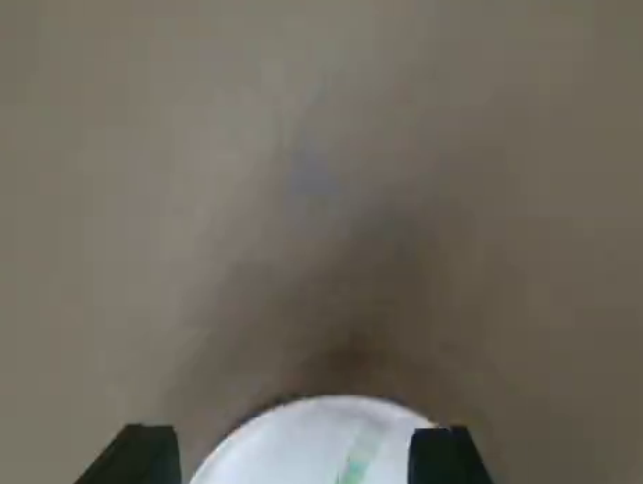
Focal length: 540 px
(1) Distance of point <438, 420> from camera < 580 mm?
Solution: Yes.
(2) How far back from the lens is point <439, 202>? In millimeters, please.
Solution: Looks like 309 mm.
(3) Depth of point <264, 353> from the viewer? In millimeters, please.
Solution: I'd say 310 mm.
